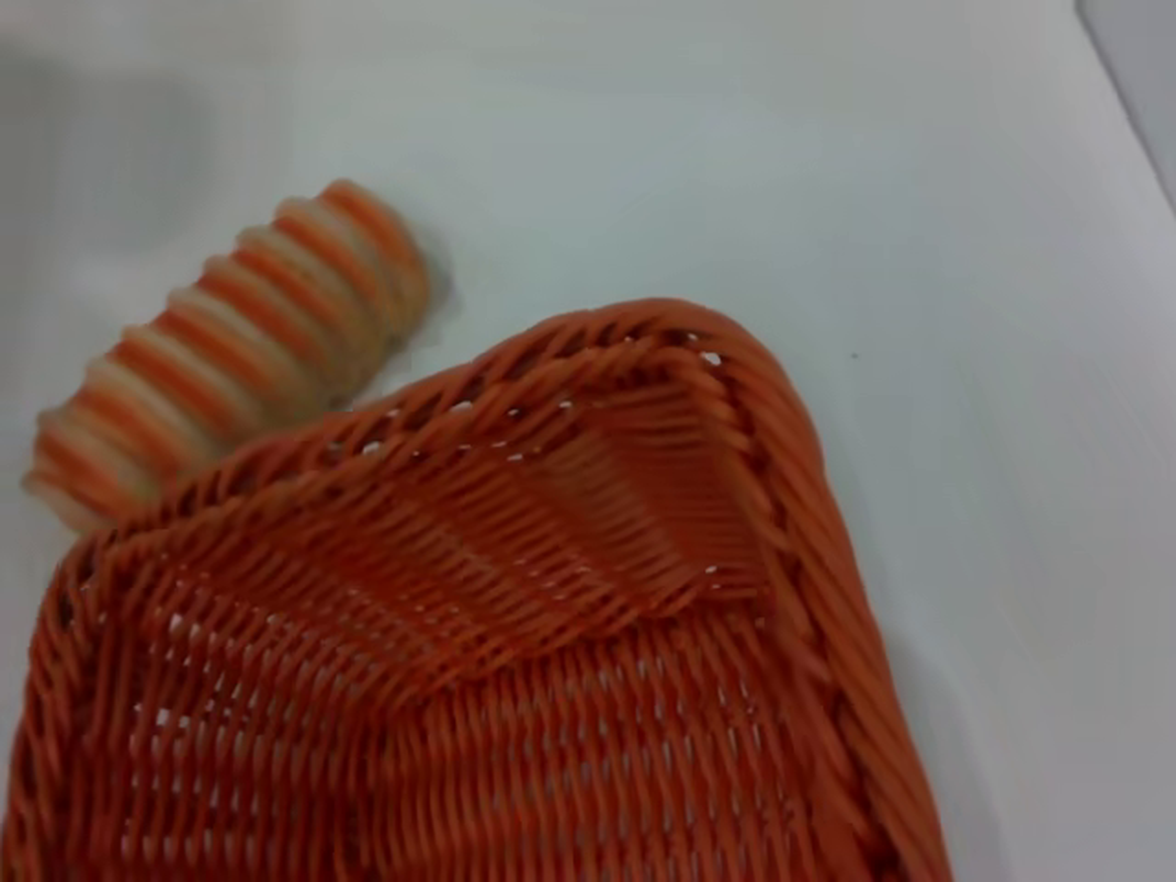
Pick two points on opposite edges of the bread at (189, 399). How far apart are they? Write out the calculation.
Physical size ~ 14.2 cm
Edges: (52, 510), (406, 226)
Apparent size = sqrt((406 - 52)**2 + (510 - 226)**2) = 454 px
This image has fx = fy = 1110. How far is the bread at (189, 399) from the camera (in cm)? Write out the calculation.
Distance from the camera = focal length * physical size / apparent size = 1110 * 14.2 / 454 = 34.7 cm
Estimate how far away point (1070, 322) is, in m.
0.394
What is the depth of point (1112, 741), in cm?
32.8
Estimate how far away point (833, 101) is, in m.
0.439
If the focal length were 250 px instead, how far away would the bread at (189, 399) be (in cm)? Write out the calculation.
Distance from the camera = focal length * physical size / apparent size = 250 * 14.2 / 454 = 7.8 cm
